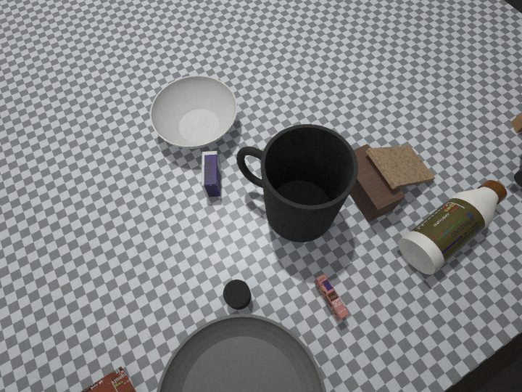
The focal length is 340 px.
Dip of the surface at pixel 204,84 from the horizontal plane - 60°
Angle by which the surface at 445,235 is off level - 4°
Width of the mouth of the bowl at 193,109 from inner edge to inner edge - 11.9 cm
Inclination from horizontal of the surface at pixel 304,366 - 35°
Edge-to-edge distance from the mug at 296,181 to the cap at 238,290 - 7.6 cm
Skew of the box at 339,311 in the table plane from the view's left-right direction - 61°
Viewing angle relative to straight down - 24°
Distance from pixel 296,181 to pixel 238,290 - 16.8 cm
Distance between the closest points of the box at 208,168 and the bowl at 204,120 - 0.8 cm
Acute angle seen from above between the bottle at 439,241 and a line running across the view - 37°
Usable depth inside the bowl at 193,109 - 3.9 cm
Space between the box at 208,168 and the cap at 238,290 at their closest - 12.0 cm
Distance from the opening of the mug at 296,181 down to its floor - 12.0 cm
